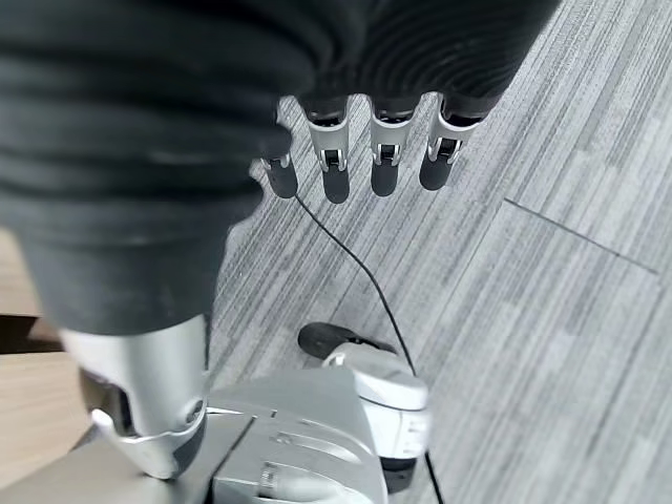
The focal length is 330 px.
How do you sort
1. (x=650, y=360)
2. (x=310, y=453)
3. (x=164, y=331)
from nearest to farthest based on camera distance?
(x=164, y=331) < (x=310, y=453) < (x=650, y=360)

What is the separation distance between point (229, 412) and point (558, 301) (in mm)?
577

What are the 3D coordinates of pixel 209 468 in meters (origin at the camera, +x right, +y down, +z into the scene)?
(-0.037, 0.069, 0.113)

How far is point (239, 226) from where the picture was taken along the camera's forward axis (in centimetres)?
59.5

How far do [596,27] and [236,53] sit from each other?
0.885 meters

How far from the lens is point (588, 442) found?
0.501 m

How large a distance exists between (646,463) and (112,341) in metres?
0.743

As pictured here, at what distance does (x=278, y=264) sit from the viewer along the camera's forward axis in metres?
0.580

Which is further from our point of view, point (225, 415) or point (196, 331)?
point (225, 415)

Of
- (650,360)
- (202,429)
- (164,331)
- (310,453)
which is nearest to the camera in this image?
(164,331)

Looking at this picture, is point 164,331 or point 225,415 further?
point 225,415

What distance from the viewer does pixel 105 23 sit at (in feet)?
0.128

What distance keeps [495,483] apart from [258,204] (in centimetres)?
61.9

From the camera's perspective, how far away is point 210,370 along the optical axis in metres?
0.562

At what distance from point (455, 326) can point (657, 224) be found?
0.381 m

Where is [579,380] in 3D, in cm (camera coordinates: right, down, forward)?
(40.7, 17.7, 51.5)

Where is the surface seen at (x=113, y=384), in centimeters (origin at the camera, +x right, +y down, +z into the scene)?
(-4.2, 2.4, 6.7)

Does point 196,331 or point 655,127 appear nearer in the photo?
point 196,331

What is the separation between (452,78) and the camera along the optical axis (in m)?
0.085

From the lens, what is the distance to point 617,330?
0.522 m

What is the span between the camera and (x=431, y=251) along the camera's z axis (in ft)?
1.856

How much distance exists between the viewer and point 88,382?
0.069m

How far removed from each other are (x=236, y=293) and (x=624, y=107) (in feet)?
2.516
